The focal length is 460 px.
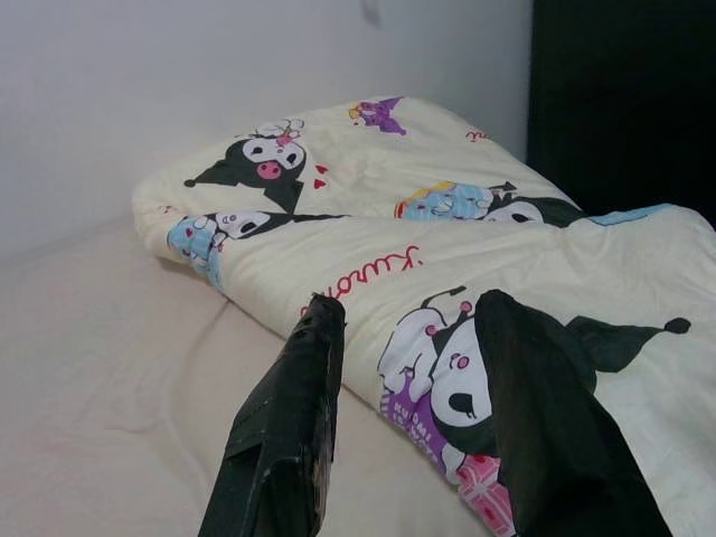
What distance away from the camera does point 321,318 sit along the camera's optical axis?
9.5 cm

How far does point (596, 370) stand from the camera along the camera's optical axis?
0.354m

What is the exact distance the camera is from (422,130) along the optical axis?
0.848m

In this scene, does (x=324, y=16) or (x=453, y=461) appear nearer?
(x=453, y=461)

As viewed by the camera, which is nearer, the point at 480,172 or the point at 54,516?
the point at 54,516

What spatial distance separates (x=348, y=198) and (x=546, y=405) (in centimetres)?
69.7

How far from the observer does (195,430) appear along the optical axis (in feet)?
1.723

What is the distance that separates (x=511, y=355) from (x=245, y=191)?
74.5 centimetres

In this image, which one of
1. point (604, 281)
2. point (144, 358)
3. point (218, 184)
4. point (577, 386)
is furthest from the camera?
point (218, 184)

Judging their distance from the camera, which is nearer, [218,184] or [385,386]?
[385,386]

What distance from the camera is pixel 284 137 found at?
0.851 metres

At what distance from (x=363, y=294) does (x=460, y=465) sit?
0.639 feet

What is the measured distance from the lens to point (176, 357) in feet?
2.021

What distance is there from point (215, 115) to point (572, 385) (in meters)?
0.917

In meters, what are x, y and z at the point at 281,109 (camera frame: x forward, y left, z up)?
(0.916, 0.164, 0.316)

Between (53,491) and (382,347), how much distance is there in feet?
1.318

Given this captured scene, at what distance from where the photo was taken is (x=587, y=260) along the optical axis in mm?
456

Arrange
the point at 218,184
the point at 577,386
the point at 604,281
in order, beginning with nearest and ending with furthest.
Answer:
the point at 577,386, the point at 604,281, the point at 218,184

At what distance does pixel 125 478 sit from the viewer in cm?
49.7

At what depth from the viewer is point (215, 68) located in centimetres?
83.7

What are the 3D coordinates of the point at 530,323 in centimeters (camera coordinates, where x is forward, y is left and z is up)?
(8.8, -3.2, -1.1)

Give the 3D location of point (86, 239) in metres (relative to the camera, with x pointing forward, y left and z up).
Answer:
(0.883, 0.535, 0.054)

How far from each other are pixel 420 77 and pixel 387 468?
81.5cm
